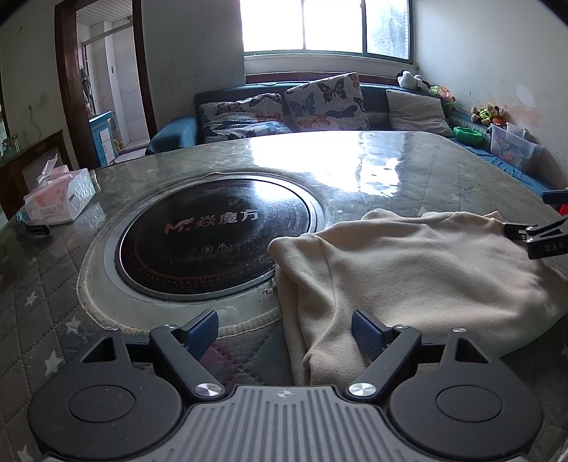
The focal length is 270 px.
Point [430, 321] and point [196, 190]: which one is nearer to the camera?
Answer:
point [430, 321]
What distance is there between point [265, 67] and point [196, 190] (cm)? Leave out the unit.
Answer:
251.5
What is the depth value of point [237, 274] (cm)? Leave out the unit.
Answer:
22.7
